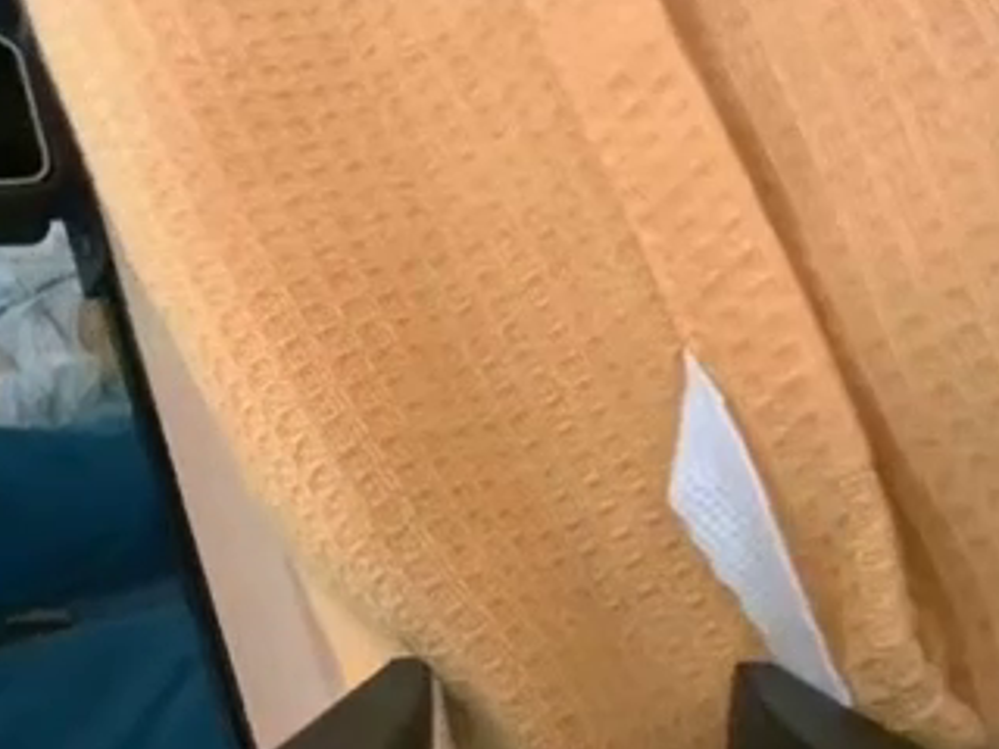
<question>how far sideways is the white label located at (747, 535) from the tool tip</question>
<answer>right 1.5 cm</answer>
